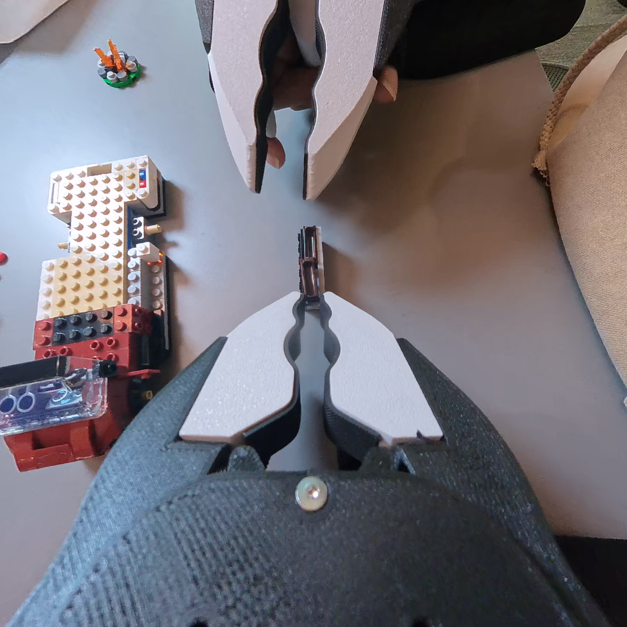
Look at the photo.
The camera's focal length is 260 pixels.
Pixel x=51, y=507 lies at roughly 139 mm from the camera.
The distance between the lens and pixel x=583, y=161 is 148 mm.
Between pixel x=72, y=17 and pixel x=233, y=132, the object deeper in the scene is pixel x=72, y=17.
